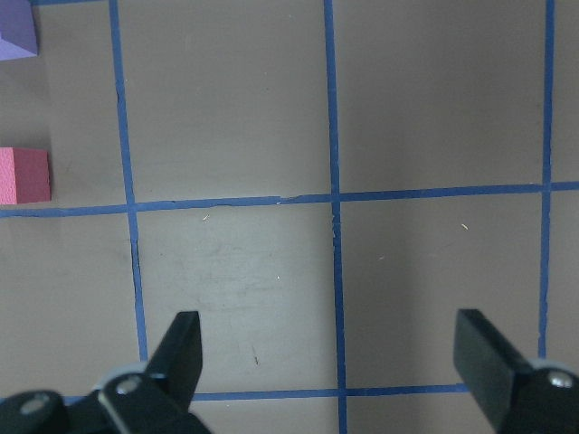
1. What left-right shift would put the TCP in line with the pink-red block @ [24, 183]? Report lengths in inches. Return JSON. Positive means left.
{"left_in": 12.4}
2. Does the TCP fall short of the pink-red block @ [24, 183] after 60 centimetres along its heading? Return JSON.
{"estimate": false}
